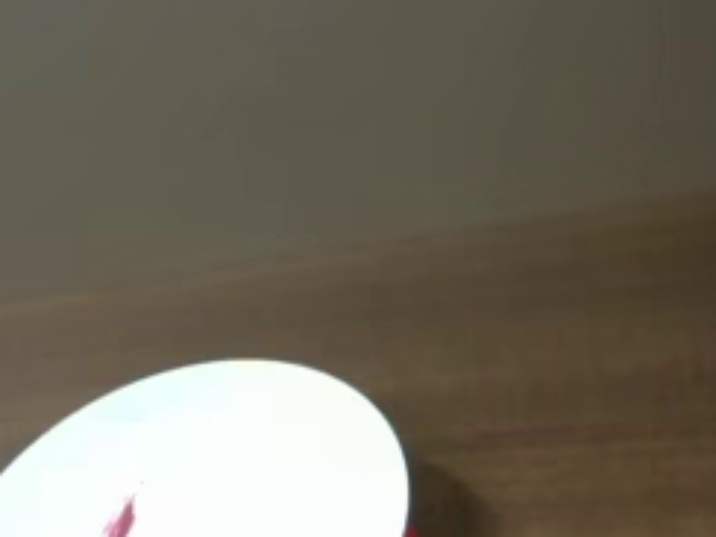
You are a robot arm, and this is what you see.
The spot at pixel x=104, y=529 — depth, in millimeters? approx. 382 millimeters
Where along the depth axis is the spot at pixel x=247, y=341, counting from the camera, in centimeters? approx. 54.4 centimeters
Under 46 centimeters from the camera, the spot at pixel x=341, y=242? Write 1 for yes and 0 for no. 0
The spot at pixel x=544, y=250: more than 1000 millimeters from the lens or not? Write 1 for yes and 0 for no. 0
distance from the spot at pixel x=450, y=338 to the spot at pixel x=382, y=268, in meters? approx. 0.106 meters
